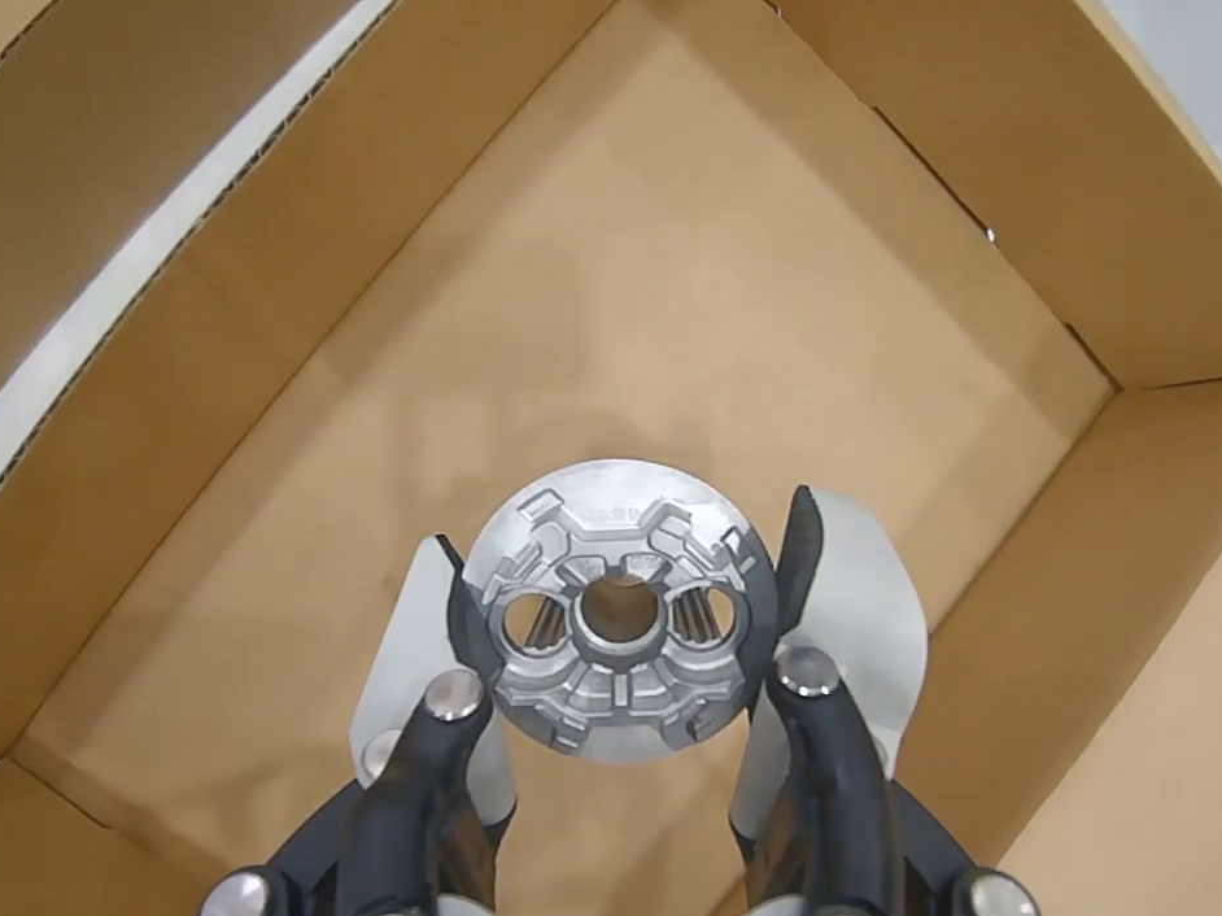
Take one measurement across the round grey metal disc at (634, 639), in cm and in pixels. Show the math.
True span ≈ 5.4 cm
Edge pixels: (589, 462), (664, 751)
Span in pixels = √((664 − 589)² + (751 − 462)²) = 299 px
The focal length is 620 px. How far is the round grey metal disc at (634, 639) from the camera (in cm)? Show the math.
Distance from the camera = focal length × true span / span in pixels = 620 × 5.4 / 299 = 11.2 cm
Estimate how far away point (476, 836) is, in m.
0.083
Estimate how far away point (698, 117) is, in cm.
19.2
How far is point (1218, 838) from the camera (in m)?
0.156
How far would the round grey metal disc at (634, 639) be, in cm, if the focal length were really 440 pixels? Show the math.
Distance from the camera = focal length × true span / span in pixels = 440 × 5.4 / 299 = 7.9 cm
